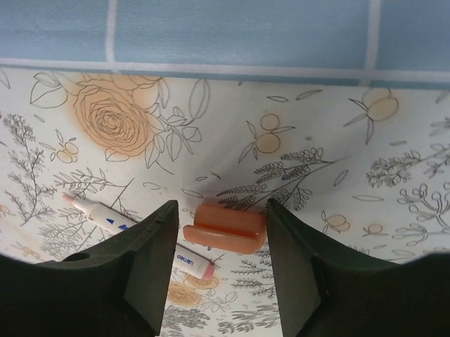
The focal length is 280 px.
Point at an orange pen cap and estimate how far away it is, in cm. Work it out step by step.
Location: (228, 229)
Opposite edges: (221, 248), (229, 209)
Size in the image = √((229 − 221)² + (248 − 209)²) = 40 px
Actual size ≈ 2.3 cm
Depth = focal length × actual size ÷ size in the image = 280 × 2.3 ÷ 40 = 16.1 cm
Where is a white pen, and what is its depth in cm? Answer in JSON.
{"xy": [193, 263], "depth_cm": 18.9}
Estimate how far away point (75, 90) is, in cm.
13.0
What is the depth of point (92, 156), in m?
0.156
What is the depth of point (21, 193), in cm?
19.5
